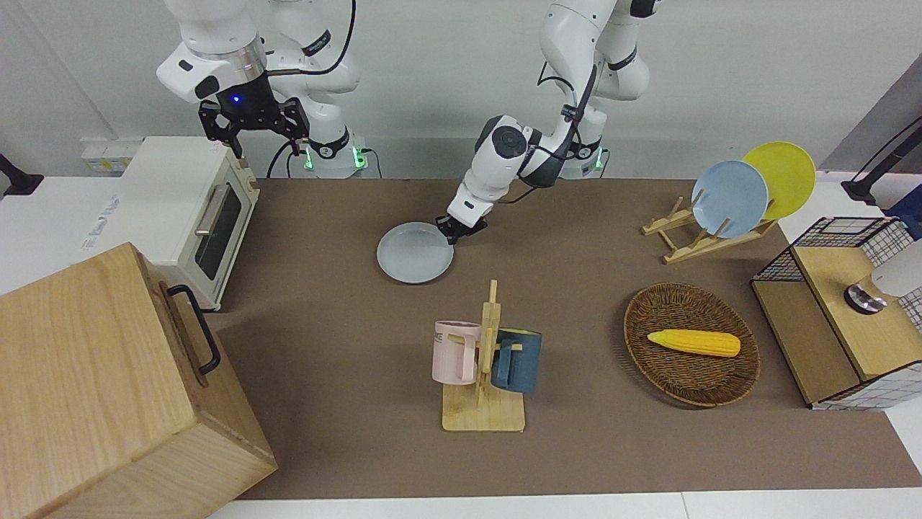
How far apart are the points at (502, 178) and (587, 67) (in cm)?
26.3
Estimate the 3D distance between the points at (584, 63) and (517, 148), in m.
0.211
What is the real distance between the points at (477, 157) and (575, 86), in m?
0.233
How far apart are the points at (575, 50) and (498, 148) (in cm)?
23.6
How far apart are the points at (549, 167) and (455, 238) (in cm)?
30.2
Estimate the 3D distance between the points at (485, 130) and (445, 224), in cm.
23.8
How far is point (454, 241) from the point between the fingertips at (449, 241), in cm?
2.2
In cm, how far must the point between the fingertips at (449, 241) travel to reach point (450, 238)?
2.5
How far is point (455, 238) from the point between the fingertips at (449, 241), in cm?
3.1
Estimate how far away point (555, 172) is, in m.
0.892
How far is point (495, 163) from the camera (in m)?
0.812
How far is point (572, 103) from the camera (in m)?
0.862
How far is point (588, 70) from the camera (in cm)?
83.6
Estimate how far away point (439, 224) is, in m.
1.000
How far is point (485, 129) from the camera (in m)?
0.878
